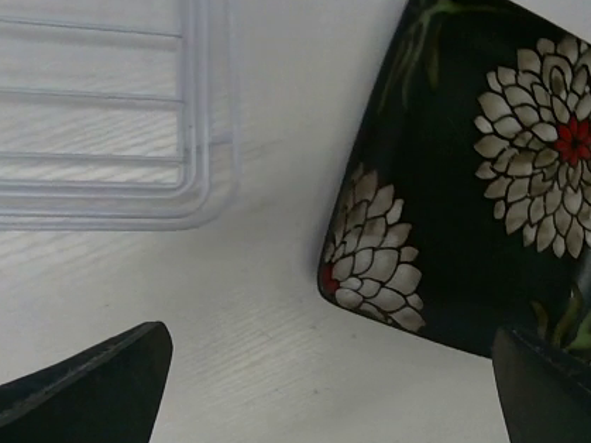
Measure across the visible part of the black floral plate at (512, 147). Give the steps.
Actual span ≈ 19.5 cm
Edges: (443, 343), (555, 26)
Span in pixels = sqrt((555 - 443)^2 + (343 - 26)^2) = 336 px
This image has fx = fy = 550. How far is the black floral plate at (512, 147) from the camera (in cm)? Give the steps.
Distance = focal length * actual span / span in pixels = 550 * 19.5 / 336 = 31.9 cm
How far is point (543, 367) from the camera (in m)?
0.11
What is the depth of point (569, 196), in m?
0.34
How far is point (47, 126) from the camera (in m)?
0.27
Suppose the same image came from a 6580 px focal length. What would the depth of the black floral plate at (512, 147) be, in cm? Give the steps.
Distance = focal length * actual span / span in pixels = 6580 * 19.5 / 336 = 381.9 cm
